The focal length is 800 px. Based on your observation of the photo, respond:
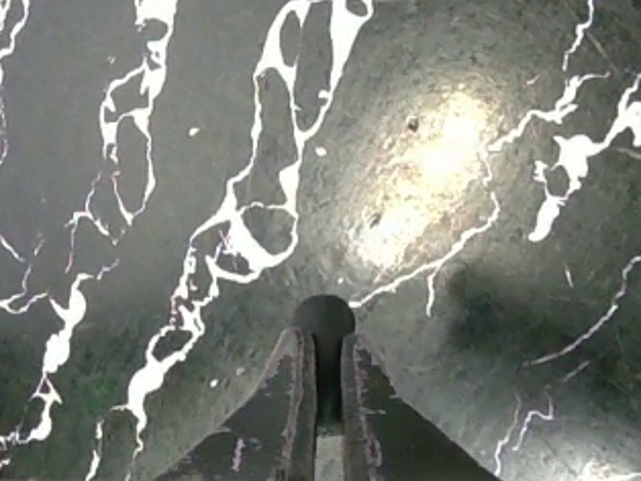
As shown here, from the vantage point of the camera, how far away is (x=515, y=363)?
0.624 feet

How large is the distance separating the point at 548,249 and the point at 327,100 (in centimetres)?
6.7

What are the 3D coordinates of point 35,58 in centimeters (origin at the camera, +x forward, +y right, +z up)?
(24.6, -8.7, 5.6)

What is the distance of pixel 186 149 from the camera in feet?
0.739

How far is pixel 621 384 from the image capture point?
180 mm

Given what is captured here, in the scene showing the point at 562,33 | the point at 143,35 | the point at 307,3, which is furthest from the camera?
the point at 143,35

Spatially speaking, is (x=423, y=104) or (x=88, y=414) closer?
(x=423, y=104)

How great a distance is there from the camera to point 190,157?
22.5cm

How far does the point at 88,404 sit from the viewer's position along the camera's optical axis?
9.67 inches

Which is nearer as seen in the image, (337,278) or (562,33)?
(562,33)

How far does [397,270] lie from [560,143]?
0.164 ft

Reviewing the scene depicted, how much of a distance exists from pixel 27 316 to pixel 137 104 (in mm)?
78

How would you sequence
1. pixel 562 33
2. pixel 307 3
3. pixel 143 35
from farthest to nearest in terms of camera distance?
1. pixel 143 35
2. pixel 307 3
3. pixel 562 33

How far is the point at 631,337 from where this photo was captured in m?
0.179

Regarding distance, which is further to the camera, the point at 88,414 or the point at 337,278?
the point at 88,414

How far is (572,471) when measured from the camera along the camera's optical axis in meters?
0.186

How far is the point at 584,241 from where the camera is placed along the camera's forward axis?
0.596 ft

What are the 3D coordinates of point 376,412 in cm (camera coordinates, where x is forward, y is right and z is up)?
(10.4, 0.7, -2.2)

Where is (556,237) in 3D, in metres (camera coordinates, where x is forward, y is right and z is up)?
(0.184, 0.055, 0.001)

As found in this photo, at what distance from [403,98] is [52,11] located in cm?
11.6

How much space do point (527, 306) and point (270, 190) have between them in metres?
0.074

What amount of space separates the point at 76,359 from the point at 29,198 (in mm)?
52

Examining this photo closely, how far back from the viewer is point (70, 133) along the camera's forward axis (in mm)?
242
